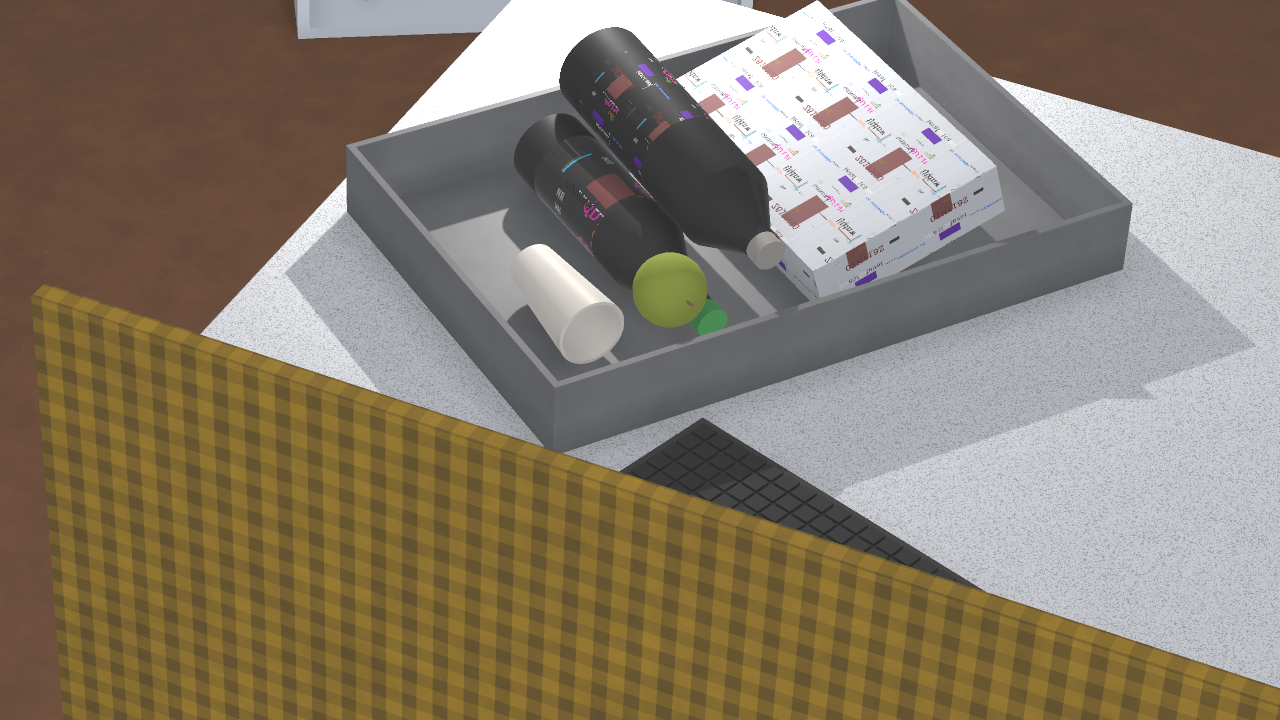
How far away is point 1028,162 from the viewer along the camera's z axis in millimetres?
3507

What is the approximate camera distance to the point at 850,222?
3339 millimetres

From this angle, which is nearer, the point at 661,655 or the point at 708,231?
the point at 661,655

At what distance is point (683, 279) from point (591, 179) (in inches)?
7.78

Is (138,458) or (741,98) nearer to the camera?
(138,458)

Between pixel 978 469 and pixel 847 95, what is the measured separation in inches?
17.47

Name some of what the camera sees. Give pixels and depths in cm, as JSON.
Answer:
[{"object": "box", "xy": [844, 152], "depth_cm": 340.3}, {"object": "bottle", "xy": [670, 145], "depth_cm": 332.0}]

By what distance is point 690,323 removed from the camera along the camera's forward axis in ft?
10.741

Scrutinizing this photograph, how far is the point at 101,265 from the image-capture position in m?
4.745

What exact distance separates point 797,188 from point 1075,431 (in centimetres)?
35.5

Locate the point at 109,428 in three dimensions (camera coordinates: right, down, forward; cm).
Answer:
(-43.6, 5.6, 305.0)

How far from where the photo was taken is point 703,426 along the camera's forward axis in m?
3.192

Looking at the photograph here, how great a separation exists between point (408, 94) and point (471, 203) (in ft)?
5.383

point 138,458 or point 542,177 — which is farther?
point 542,177

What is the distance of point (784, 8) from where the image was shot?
5.290 m

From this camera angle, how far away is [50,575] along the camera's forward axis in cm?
427.4

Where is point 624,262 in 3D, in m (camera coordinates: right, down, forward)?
(-0.014, -0.087, 3.319)

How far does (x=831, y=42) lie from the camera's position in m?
3.511
